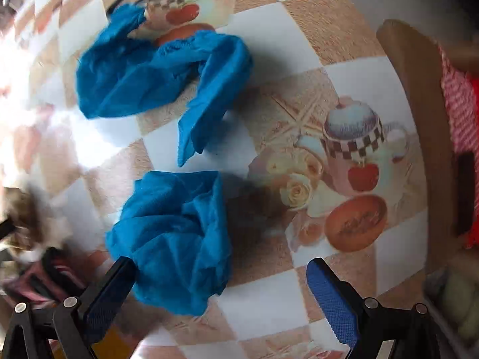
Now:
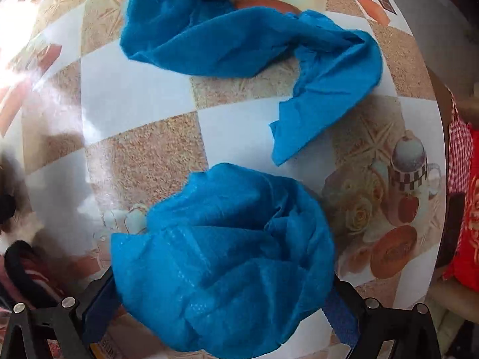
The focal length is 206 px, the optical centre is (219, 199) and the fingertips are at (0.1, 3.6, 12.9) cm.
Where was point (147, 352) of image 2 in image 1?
[151, 326]
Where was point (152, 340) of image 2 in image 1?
[151, 315]
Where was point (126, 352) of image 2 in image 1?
[137, 327]
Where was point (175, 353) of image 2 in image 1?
[170, 325]
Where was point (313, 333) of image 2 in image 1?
[284, 309]
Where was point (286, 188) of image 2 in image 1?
[201, 179]
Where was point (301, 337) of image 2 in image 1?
[272, 312]
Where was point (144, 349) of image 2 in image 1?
[148, 324]
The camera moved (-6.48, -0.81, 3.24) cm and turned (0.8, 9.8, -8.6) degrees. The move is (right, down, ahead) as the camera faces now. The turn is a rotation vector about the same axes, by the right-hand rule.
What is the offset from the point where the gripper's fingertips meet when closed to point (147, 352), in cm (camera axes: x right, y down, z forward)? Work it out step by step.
In image 1: (151, 326)
Lens distortion: large, but it has little effect on this depth
With the camera's turn undone = (151, 326) rotated by (-0.8, -9.8, 8.6) degrees = (87, 326)
Shift in x = 87 − 147 = -60 px
Pixels from centre = 87 − 219 = -132 px
Depth = (focal length × move right − pixels from centre × move ahead) / shift = (206 × (-6.48) − (-132) × 3.24) / (-60) = (-1334.88 − (-427.68)) / (-60) = -907.2 / (-60) = 15.1 cm
Right of the camera ≈ -7.0 cm
Down from the camera ≈ 15.0 cm
Offset = (right, down, depth) − fingertips = (-7.0, 15.0, 15.1) − (0.1, 3.6, 12.9) = (-7.1, 11.4, 2.2) cm
Between the fingers? no
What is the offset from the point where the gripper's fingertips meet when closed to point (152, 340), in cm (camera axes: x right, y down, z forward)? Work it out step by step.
In image 1: (151, 315)
Lens distortion: too large to triangulate
Depth ≈ 13.6 cm
Right of the camera ≈ -5.6 cm
Down from the camera ≈ 11.8 cm
Offset = (right, down, depth) − fingertips = (-5.6, 11.8, 13.6) − (0.1, 3.6, 12.9) = (-5.7, 8.2, 0.7) cm
Between the fingers? no
